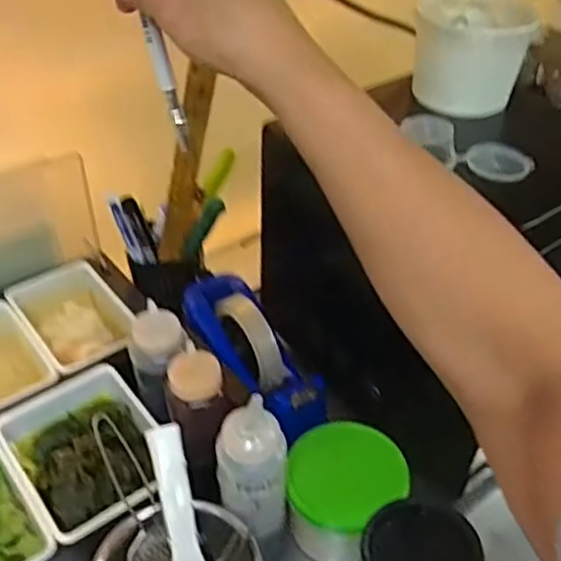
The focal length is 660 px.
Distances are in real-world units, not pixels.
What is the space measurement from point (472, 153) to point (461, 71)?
0.096m

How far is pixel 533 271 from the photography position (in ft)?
0.997

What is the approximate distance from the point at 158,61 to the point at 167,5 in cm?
5.2

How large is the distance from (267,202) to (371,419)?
8.99 inches

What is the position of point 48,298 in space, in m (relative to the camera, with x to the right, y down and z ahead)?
(-0.250, 0.020, 0.718)

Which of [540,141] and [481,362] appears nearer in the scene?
[481,362]

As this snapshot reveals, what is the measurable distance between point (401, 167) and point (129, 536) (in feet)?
1.116

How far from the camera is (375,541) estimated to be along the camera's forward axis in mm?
455

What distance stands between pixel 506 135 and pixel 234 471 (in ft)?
1.391

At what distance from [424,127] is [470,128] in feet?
0.477

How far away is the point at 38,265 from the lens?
728mm

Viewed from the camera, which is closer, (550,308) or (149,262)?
(550,308)

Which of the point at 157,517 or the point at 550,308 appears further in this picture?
the point at 157,517

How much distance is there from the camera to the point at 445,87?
0.618 metres

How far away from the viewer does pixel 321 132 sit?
1.089ft

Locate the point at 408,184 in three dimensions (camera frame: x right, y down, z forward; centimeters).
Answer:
(6.2, -4.6, 32.0)

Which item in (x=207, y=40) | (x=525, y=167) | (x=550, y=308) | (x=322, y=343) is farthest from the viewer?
(x=322, y=343)

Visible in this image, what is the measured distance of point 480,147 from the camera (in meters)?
0.559

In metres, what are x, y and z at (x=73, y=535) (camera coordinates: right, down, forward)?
(-0.153, 0.189, 0.482)

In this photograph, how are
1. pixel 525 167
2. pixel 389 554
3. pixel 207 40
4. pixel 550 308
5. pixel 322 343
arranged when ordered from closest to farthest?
pixel 550 308 < pixel 207 40 < pixel 389 554 < pixel 525 167 < pixel 322 343

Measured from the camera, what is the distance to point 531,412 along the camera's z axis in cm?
28.2

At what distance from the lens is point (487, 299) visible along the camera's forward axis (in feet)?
0.989

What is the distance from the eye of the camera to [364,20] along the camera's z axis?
1.990ft
